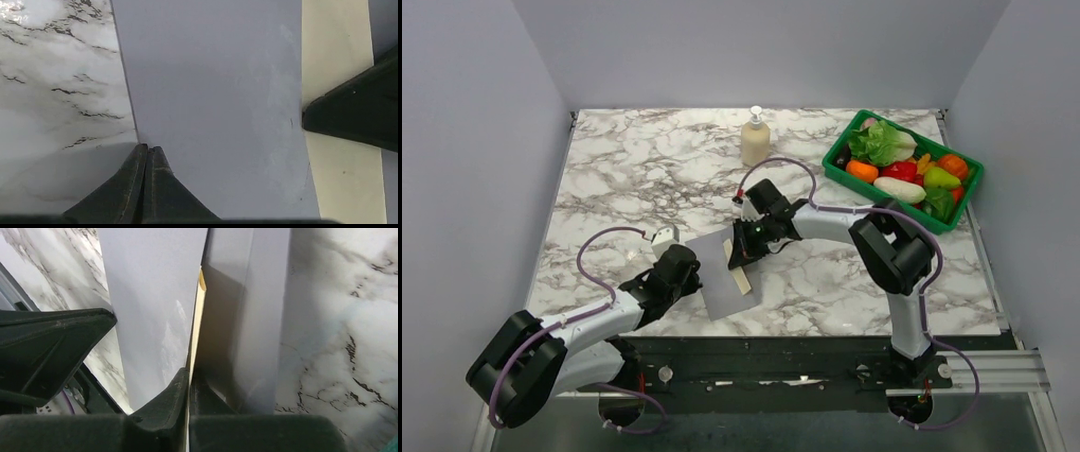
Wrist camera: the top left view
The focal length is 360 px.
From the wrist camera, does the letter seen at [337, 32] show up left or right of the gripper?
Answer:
Right.
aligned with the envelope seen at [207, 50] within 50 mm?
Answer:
Yes.
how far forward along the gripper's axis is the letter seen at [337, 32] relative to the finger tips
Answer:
61 mm.
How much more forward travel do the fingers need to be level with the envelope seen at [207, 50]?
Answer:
40 mm.
